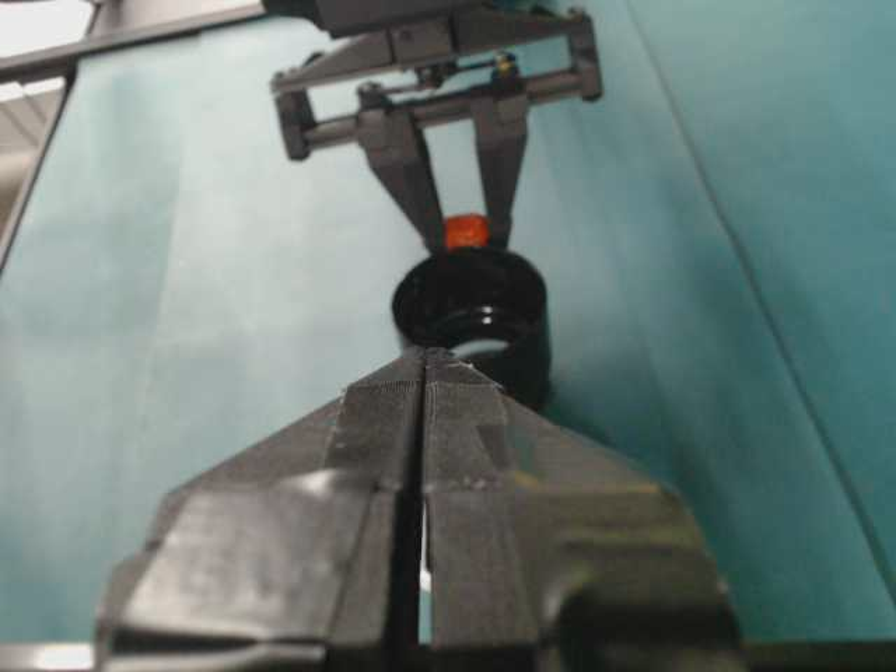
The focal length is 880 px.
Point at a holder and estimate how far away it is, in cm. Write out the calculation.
Position in the image: (469, 315)
Edges: (408, 273), (549, 343)
Apparent size = √((549 − 408)² + (343 − 273)²) = 157 px
Real size ≈ 7.4 cm
Depth = focal length × real size ÷ apparent size = 880 × 7.4 ÷ 157 = 41.5 cm
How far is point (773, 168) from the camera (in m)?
0.53
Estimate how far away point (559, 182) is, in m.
0.55
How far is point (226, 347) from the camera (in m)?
0.50
